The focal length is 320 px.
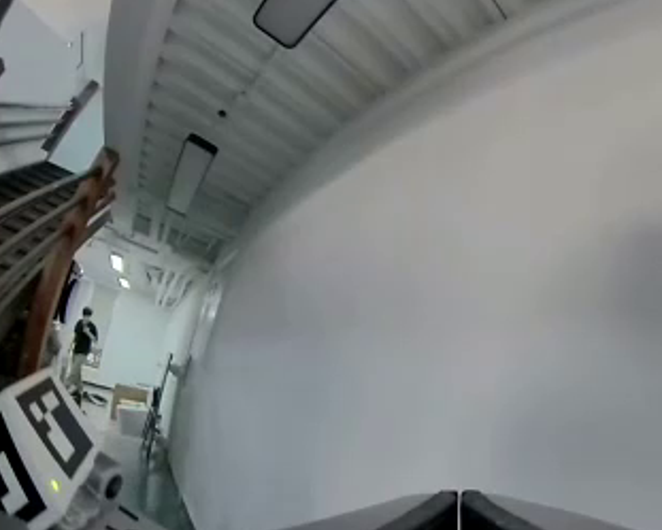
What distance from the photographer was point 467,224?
0.672 m

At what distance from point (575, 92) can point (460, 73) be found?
1.899 ft

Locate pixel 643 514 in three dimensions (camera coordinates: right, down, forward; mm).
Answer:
(337, 282, 176)

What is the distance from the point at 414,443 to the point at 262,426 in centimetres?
83.4

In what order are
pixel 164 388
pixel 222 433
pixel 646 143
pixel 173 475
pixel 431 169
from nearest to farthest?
pixel 646 143 < pixel 431 169 < pixel 222 433 < pixel 173 475 < pixel 164 388

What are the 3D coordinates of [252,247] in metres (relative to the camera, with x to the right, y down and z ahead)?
(-0.571, -0.128, 2.523)

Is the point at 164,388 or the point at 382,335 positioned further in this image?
the point at 164,388

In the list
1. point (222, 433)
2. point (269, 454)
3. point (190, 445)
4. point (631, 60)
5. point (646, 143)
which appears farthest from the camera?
point (190, 445)

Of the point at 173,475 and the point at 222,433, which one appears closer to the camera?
the point at 222,433

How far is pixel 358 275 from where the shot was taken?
0.987m

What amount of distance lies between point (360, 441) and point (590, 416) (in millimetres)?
523

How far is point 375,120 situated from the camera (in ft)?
5.004

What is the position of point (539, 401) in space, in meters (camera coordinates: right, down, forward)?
(0.291, 0.193, 0.367)

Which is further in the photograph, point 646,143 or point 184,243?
point 184,243

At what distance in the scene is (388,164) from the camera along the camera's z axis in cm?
115.9

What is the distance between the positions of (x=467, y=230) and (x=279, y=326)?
3.127 ft

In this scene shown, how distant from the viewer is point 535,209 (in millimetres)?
528

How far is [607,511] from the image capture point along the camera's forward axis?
0.214 m

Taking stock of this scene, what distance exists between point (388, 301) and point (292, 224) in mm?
1142

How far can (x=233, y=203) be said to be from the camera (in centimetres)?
333.1

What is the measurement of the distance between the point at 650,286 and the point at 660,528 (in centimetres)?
32.7

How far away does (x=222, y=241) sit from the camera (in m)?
4.066

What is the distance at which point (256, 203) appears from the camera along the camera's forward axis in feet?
10.533
